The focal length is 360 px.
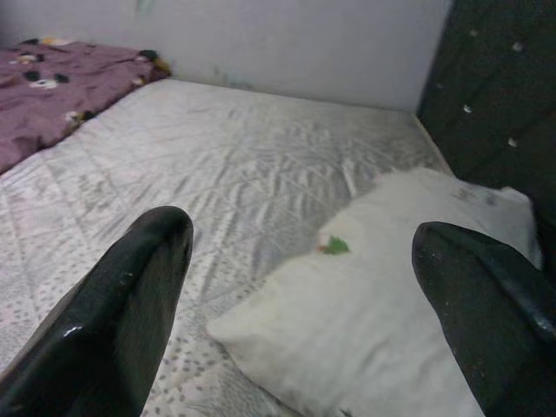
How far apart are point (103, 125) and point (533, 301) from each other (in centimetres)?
117.4

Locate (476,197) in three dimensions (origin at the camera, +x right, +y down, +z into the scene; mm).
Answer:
(337, -20, 612)

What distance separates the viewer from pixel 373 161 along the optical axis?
1.055 meters

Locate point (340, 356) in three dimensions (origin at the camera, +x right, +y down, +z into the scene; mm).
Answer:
(61, 153, 369)

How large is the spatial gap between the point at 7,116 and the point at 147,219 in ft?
3.881

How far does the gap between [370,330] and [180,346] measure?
0.876 feet

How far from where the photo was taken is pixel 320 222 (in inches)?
30.41

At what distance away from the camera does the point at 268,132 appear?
1145 mm

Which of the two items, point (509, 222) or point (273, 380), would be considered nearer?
point (273, 380)

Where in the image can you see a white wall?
[287,43]

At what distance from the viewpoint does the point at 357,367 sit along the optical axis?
35.9 cm

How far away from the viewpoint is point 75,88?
3.950 ft

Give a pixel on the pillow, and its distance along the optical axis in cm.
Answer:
(390, 294), 40.5 cm

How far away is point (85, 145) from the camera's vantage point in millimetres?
939

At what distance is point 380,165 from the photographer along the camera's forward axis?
103.8 cm

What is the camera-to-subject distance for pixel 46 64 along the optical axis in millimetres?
1308

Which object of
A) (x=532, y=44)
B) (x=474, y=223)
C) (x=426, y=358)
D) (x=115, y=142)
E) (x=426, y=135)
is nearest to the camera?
(x=426, y=358)

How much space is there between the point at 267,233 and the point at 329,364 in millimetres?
378

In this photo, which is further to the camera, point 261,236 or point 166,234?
point 261,236
